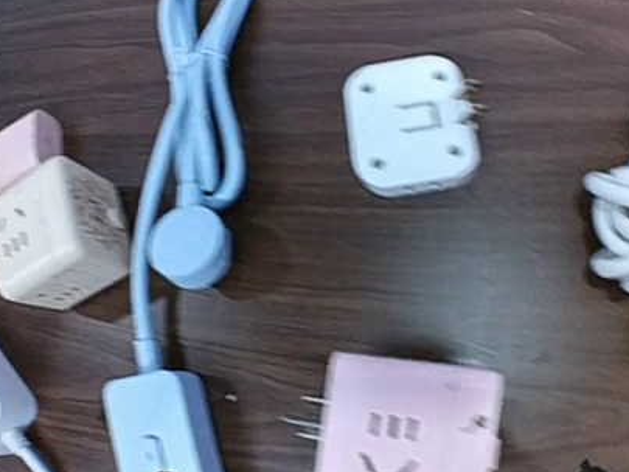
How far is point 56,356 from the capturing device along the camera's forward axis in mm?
278

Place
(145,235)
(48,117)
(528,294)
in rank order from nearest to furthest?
(528,294), (145,235), (48,117)

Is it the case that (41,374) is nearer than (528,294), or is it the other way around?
(528,294)

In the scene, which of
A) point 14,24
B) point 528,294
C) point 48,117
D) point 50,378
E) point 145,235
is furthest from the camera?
point 14,24

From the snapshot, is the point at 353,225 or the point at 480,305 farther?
the point at 353,225

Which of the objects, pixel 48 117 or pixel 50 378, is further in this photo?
pixel 48 117

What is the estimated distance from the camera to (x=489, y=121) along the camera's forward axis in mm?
246

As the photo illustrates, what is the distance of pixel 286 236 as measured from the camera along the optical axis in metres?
0.259

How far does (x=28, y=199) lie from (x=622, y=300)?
0.940 ft

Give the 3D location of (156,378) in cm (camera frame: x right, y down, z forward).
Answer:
(-7.3, 6.5, 23.0)

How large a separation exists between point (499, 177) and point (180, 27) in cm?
19.6

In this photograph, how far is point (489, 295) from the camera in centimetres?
22.8

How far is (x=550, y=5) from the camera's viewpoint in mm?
253

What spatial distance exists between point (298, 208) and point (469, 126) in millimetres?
92

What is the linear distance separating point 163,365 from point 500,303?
0.168 m

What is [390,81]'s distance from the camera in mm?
246

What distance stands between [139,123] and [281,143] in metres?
0.094

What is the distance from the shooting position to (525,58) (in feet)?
0.818

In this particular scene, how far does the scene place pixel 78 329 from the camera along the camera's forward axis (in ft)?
0.911

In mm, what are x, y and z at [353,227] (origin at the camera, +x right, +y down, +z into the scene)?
(19, -4, 252)

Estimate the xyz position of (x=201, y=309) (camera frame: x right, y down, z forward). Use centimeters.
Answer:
(-5.7, 3.7, 26.1)

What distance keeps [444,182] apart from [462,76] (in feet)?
0.183

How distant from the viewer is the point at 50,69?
33.2cm
